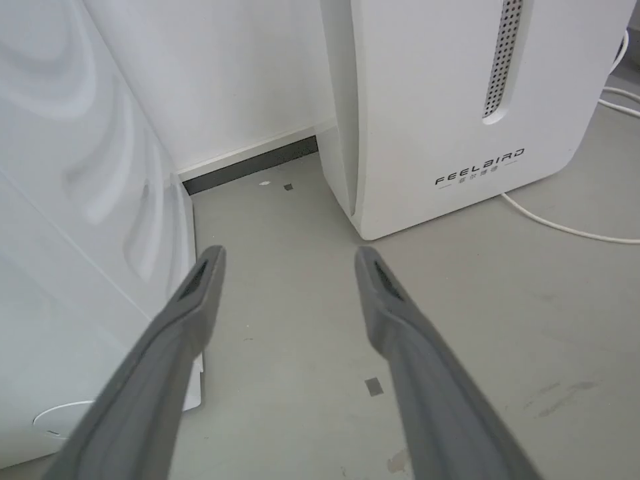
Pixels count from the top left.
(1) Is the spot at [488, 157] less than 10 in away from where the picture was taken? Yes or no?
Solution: No
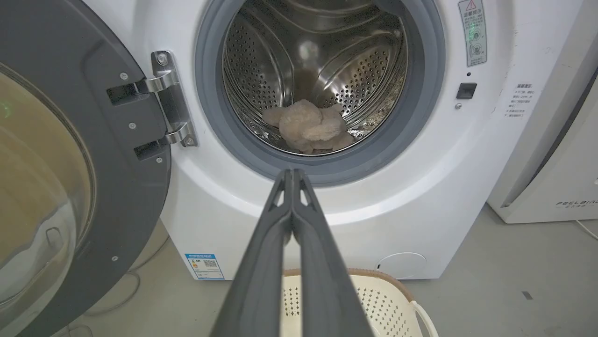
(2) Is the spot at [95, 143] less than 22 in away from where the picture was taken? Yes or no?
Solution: Yes
